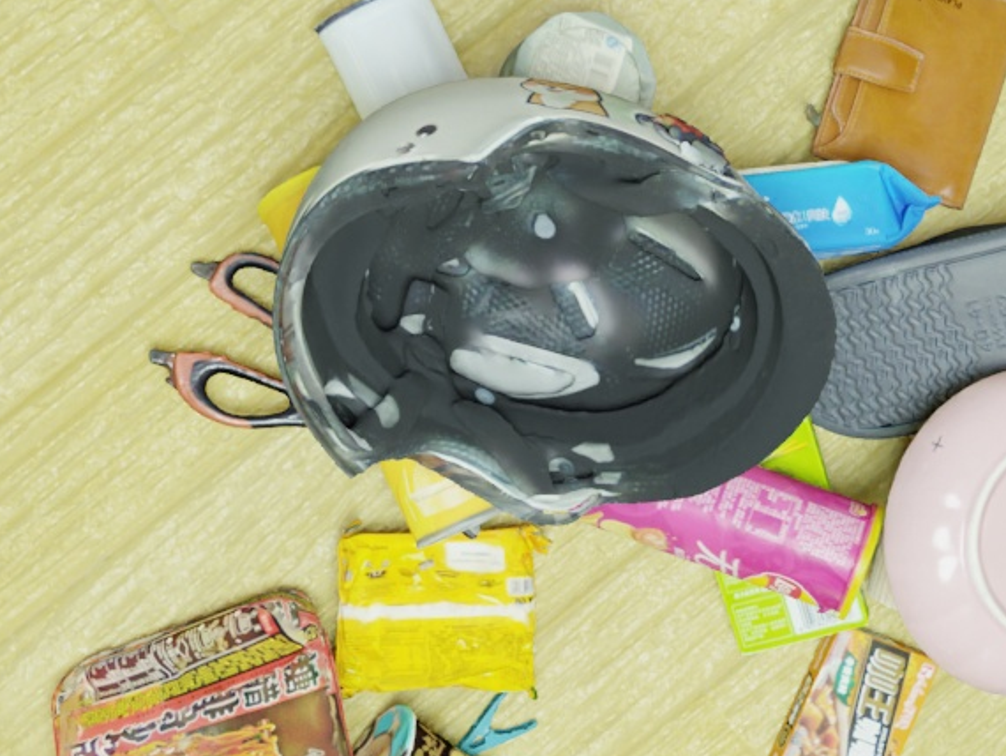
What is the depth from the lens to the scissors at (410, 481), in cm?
94.1
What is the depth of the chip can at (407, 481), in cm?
91.0
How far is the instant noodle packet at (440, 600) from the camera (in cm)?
97.8
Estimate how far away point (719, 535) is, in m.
0.918
